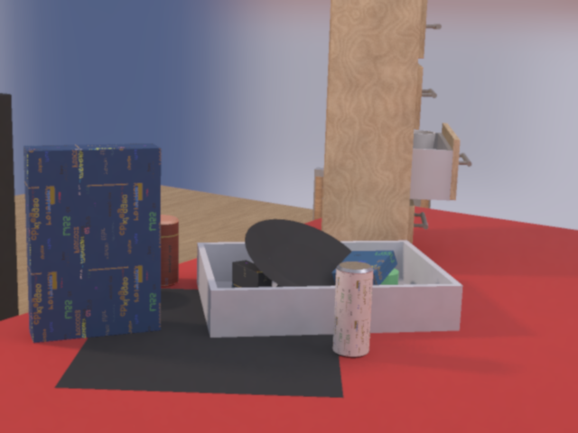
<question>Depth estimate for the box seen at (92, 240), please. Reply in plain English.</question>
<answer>Its depth is about 1.33 meters.</answer>
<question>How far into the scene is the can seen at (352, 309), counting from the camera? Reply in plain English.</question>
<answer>Close to 1.29 meters.</answer>
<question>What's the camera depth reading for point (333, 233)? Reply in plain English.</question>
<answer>Somewhere near 1.76 meters.</answer>
